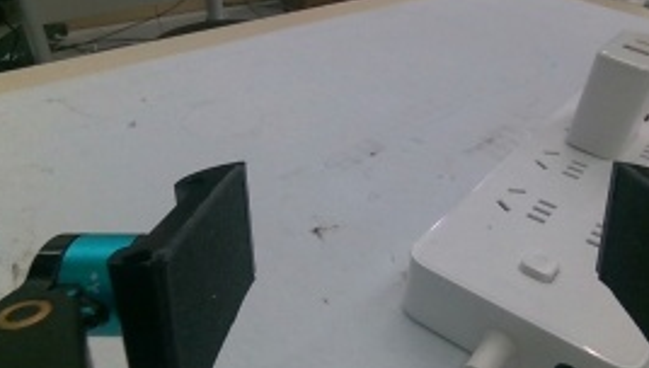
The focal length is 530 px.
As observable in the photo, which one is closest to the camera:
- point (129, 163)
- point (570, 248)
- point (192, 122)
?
point (570, 248)

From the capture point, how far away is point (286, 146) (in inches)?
12.46

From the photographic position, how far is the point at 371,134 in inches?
12.87

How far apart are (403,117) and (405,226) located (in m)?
0.114

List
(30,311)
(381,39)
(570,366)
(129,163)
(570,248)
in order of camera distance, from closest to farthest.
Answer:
(30,311) < (570,366) < (570,248) < (129,163) < (381,39)

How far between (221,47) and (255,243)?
25.3 centimetres

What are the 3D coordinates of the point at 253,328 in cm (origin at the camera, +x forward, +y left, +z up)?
(20.5, 2.7, -5.5)

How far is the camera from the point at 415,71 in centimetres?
41.0

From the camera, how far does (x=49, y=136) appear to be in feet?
1.073

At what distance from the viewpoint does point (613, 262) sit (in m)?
0.104

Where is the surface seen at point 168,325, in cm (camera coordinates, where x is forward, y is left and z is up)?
(7.4, 2.1, -1.9)

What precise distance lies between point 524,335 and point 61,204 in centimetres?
22.4

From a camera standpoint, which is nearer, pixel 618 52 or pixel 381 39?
pixel 618 52

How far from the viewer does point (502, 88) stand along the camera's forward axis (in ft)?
1.256

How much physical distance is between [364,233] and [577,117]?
119mm

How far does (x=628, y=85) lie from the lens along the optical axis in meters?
0.224

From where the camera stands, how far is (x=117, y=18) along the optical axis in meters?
2.340

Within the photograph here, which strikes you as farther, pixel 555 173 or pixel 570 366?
pixel 555 173

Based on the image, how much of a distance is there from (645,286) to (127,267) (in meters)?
0.086

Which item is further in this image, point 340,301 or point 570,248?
point 340,301

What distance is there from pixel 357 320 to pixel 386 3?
1.432 feet

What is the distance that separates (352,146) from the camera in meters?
0.316

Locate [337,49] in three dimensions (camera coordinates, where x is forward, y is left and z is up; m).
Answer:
(0.444, -0.012, 0.113)
